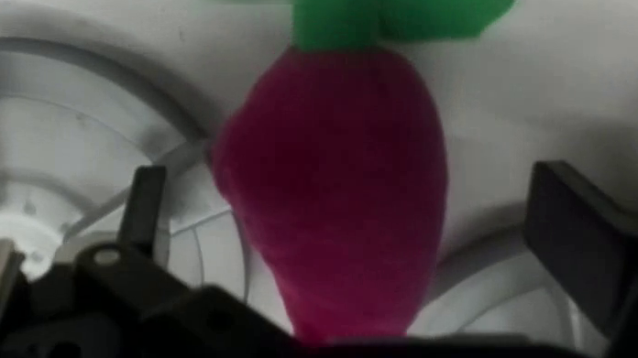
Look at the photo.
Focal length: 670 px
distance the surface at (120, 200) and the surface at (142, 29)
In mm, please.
~44 mm
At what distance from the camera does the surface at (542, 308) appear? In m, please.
~0.19 m
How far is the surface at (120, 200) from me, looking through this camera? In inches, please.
~6 in
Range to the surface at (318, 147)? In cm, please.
~14 cm
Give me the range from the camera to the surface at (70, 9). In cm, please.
~17 cm
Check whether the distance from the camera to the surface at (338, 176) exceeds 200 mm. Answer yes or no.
No
